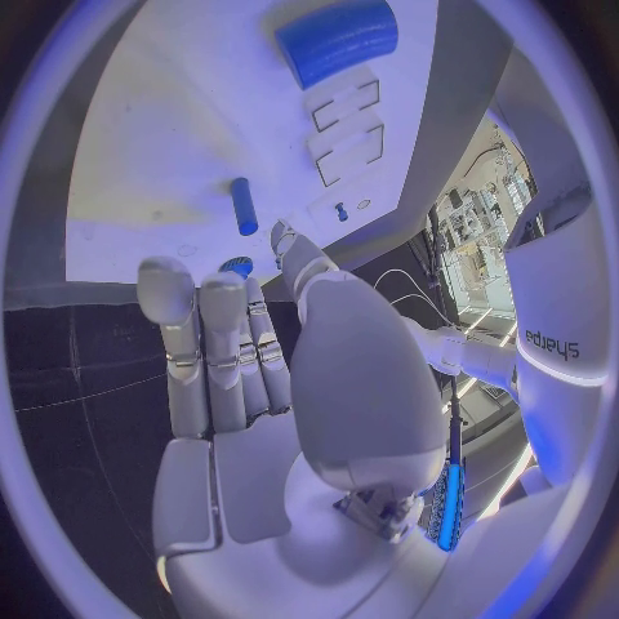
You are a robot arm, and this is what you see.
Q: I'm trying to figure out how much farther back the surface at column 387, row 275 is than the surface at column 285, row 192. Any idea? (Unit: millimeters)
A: About 535 mm further away.
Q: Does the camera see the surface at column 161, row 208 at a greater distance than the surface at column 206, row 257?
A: No.
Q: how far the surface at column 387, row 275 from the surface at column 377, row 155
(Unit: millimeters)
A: Estimated: 648 mm.
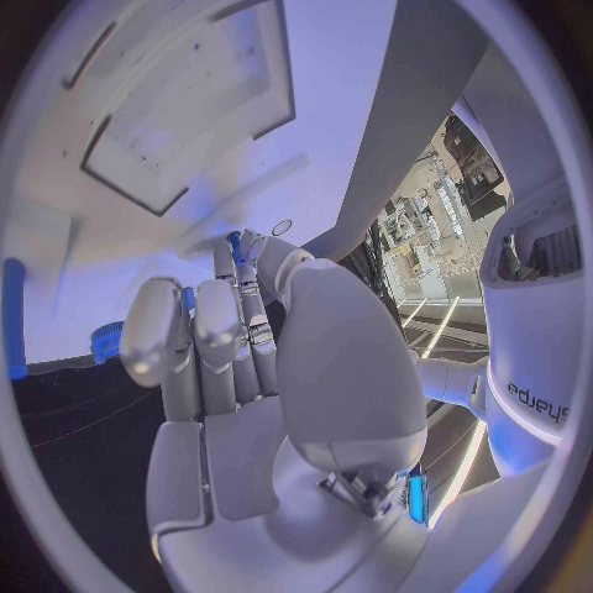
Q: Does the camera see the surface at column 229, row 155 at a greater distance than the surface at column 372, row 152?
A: No.
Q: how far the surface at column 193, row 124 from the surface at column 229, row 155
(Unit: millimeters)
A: Estimated: 34 mm.
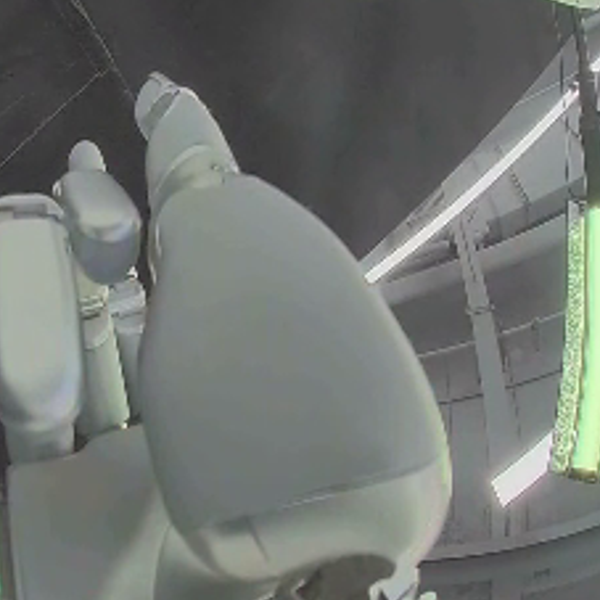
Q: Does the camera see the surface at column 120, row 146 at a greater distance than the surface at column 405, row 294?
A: No.
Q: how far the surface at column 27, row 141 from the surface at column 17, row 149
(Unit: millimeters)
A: Estimated: 31 mm.
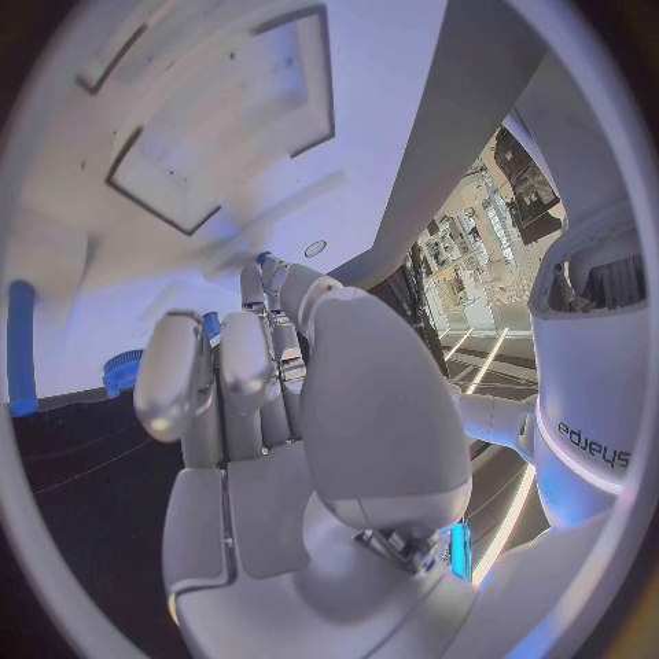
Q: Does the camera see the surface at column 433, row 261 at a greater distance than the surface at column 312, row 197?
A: Yes.
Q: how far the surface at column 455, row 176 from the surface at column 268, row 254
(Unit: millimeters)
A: Estimated: 229 mm.
